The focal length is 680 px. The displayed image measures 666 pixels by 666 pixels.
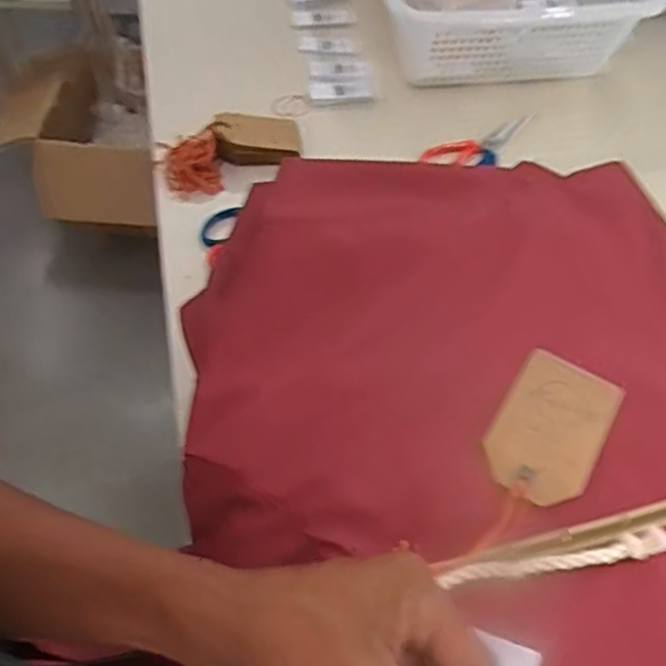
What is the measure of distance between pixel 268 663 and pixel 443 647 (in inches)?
2.71

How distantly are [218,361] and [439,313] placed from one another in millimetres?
144

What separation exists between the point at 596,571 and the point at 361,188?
28.0 centimetres

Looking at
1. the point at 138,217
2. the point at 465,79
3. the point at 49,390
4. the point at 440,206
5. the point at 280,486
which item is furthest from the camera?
the point at 49,390

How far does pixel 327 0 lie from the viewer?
3.295ft

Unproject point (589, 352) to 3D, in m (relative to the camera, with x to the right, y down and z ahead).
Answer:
(0.162, 0.013, 0.436)

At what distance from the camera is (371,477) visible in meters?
0.373

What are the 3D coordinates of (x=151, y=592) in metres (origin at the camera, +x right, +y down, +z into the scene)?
(-0.075, 0.106, 0.278)

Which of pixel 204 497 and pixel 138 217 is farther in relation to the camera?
pixel 138 217

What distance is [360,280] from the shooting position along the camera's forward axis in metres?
0.429

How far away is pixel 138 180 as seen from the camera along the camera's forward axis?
139.9 centimetres

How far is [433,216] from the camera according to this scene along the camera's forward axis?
463mm

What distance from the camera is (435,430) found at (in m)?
0.394

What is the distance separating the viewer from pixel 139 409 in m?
1.714

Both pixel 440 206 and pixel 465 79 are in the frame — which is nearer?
pixel 440 206

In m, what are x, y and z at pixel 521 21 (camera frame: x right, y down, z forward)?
(0.230, -0.381, 0.846)

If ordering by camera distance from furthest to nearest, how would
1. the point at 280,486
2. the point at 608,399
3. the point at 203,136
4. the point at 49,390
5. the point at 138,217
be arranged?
the point at 49,390
the point at 138,217
the point at 203,136
the point at 608,399
the point at 280,486

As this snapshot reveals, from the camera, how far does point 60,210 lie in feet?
4.987

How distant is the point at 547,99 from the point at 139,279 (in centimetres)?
100.2

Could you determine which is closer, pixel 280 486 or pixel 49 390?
pixel 280 486

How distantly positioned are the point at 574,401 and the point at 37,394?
1.602 m

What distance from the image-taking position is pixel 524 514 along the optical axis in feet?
1.250

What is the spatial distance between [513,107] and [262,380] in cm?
75.5
